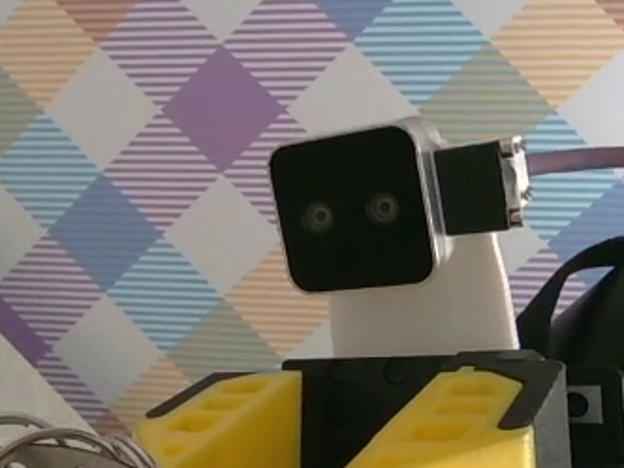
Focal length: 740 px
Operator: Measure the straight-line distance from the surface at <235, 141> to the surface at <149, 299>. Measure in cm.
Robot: ~18.5 cm
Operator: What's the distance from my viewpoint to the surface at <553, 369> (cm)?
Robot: ~15.0 cm
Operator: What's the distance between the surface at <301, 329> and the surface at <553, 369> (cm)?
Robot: ~59.7 cm
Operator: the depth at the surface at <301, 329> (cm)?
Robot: ~74.0 cm
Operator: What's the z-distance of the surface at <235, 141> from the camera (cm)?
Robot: ~72.3 cm
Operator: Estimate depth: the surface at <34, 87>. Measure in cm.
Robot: ~73.4 cm
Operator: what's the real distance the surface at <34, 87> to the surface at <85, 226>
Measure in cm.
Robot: ~14.9 cm
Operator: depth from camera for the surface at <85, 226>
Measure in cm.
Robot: ~74.7 cm
